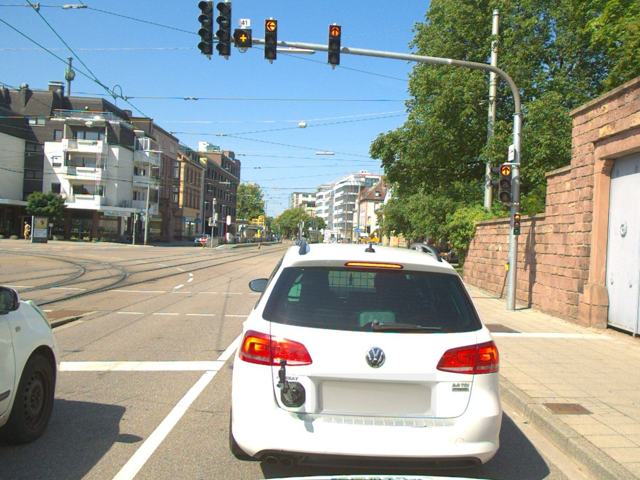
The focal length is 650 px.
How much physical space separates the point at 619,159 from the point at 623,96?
1214mm

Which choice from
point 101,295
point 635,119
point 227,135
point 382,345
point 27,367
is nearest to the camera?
point 382,345

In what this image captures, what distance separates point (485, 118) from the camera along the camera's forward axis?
2653 cm

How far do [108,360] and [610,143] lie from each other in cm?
879

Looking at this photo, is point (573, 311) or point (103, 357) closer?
point (103, 357)

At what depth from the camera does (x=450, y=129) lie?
78.3 ft

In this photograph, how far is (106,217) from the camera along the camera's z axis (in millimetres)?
72644

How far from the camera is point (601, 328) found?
437 inches

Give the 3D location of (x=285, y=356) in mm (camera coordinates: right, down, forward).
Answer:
(-194, 633, 3695)

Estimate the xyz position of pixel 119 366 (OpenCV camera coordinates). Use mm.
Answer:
(-2275, 1372, 7465)

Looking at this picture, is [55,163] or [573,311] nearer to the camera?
[573,311]

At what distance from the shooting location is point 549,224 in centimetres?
1390

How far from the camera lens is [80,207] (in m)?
69.2

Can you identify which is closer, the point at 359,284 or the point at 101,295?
the point at 359,284

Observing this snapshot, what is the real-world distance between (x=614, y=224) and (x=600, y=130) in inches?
63.7

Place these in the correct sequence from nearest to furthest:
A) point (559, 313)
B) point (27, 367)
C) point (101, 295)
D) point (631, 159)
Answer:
1. point (27, 367)
2. point (631, 159)
3. point (559, 313)
4. point (101, 295)

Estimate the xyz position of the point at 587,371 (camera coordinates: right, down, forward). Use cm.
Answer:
(299, 140, 710)

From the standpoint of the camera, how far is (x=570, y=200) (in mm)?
12676

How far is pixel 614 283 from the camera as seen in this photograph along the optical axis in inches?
437

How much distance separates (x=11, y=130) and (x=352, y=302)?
72.5 m

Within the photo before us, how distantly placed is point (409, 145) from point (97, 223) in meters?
53.3

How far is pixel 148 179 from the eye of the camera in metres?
76.2

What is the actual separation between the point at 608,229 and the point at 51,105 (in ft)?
232
